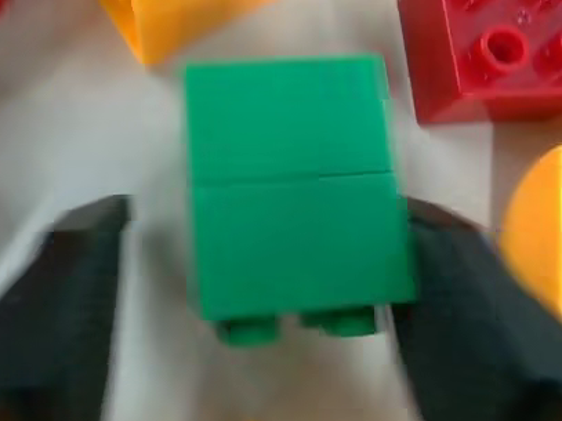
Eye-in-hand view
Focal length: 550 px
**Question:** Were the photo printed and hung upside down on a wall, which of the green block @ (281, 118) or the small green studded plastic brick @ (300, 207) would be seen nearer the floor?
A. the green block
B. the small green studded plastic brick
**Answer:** A

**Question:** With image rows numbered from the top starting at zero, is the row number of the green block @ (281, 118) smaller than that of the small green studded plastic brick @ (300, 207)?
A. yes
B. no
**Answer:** A

